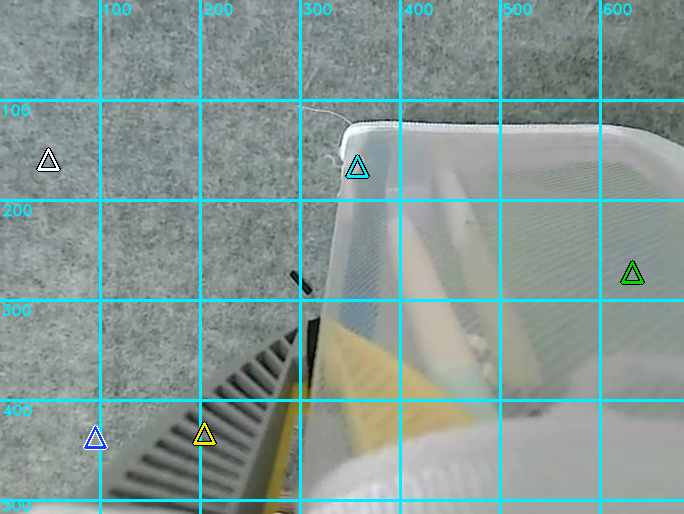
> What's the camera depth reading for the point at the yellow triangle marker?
7.9 centimetres
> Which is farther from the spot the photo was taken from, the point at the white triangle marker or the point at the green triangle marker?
the point at the white triangle marker
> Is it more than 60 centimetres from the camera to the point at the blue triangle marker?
nope
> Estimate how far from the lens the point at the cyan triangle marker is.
24.1 centimetres
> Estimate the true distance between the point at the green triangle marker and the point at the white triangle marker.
23.0 centimetres
